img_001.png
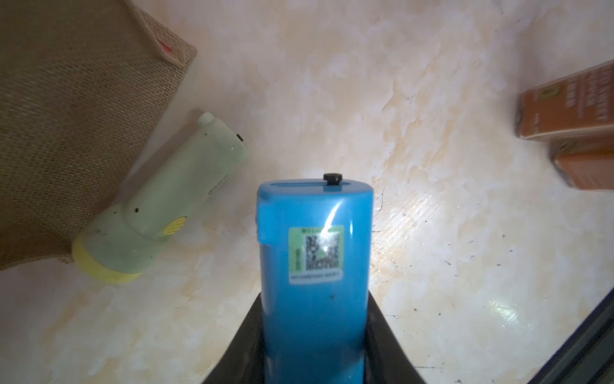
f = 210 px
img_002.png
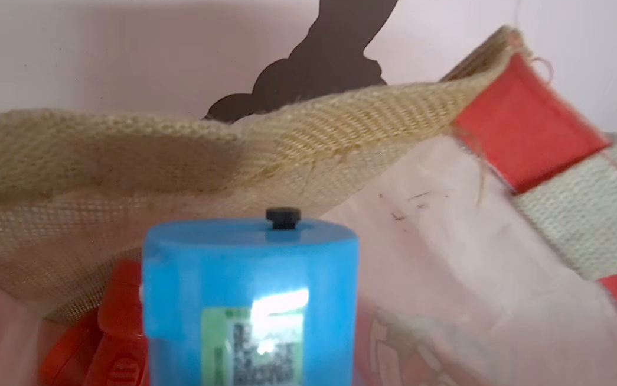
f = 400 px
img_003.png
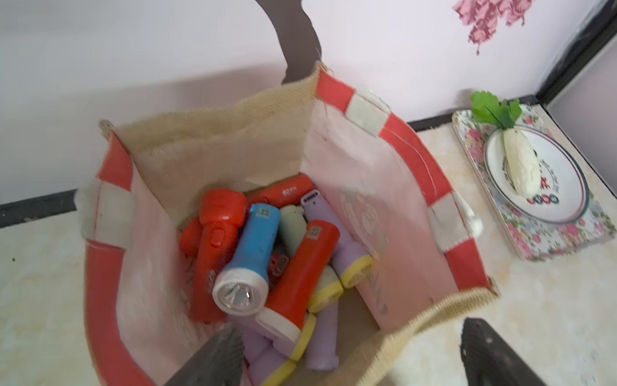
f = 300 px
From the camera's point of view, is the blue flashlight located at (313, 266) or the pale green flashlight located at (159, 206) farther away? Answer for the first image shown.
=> The pale green flashlight
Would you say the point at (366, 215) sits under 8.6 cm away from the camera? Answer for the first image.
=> Yes
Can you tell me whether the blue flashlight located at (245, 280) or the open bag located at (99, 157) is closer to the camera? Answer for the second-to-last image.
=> The blue flashlight
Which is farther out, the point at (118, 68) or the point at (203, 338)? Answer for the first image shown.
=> The point at (203, 338)
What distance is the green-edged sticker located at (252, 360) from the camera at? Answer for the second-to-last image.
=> About 6 cm
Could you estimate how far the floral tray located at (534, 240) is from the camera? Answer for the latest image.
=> About 46 cm
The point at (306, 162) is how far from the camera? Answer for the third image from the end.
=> About 18 cm
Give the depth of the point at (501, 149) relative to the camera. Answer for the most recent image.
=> About 53 cm
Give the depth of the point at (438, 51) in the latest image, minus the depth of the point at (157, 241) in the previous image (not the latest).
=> 42 cm
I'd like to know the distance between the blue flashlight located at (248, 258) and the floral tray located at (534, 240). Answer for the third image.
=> About 47 cm
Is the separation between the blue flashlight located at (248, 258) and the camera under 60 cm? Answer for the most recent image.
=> Yes
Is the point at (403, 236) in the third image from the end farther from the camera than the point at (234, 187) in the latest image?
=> No
